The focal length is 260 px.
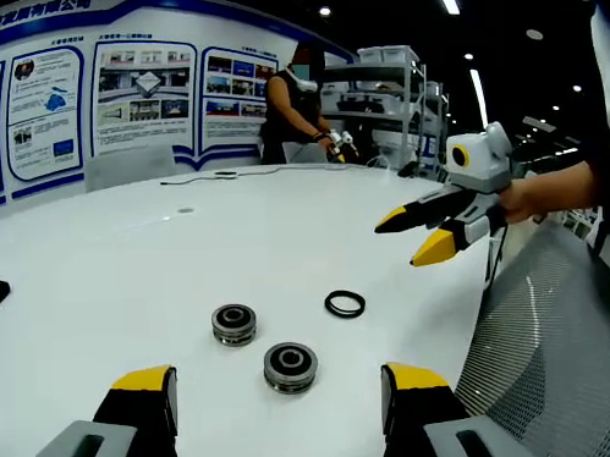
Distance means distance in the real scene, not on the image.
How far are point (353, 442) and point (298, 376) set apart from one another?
0.066 metres

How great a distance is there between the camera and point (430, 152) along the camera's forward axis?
3.798 metres

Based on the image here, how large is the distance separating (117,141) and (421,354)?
232.1 cm

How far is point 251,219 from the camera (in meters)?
0.536

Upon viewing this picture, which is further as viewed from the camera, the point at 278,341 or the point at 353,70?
the point at 353,70

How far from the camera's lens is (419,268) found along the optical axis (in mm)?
385

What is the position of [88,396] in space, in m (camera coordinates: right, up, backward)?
(-0.170, -0.133, -0.117)

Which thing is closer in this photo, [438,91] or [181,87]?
[181,87]

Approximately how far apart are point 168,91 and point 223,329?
2.342m

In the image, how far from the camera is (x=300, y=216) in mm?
571

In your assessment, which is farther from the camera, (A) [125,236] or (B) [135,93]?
(B) [135,93]

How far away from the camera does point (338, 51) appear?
323.0 centimetres

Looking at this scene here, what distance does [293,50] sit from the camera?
8.748ft

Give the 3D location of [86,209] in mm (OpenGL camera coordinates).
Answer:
(-636, 71, -557)

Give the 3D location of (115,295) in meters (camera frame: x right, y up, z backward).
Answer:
(-0.231, -0.079, -0.247)

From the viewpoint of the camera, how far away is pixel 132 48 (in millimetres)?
1386

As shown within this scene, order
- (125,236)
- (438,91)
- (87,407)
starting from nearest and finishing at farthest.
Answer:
(87,407) < (125,236) < (438,91)

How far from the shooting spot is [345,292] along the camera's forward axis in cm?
30.1

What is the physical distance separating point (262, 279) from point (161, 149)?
1017mm

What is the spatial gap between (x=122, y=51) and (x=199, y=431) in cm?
244.0

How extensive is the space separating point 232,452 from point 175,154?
2.416m

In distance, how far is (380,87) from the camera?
3639mm

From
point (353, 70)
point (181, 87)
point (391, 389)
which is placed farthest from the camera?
point (353, 70)
